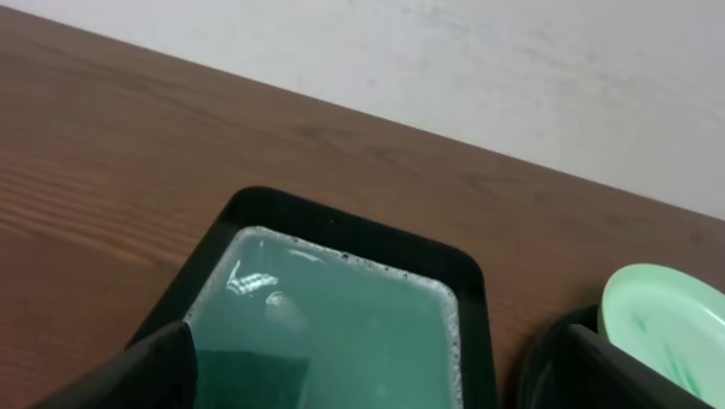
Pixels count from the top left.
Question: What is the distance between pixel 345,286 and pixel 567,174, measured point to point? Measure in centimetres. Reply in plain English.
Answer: I'd say 44.4 cm.

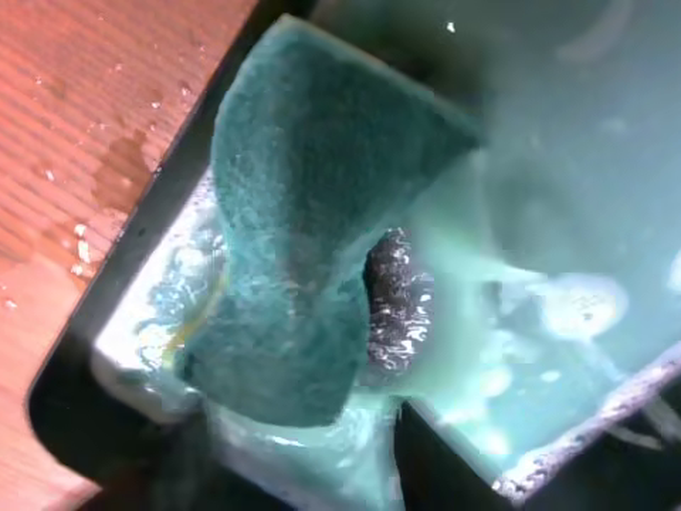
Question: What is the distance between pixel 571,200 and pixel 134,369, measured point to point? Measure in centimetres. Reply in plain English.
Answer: I'd say 17.0 cm.

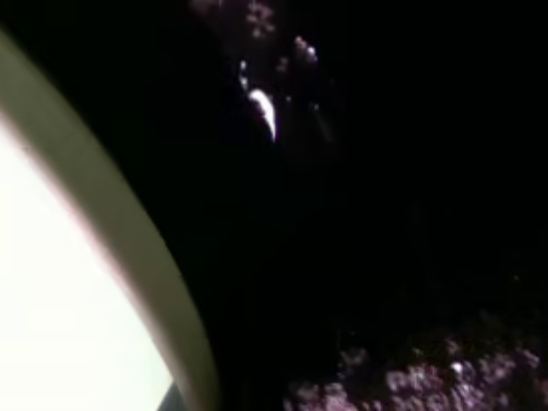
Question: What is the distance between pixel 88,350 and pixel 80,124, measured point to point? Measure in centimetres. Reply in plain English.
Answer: I'd say 3.9 cm.

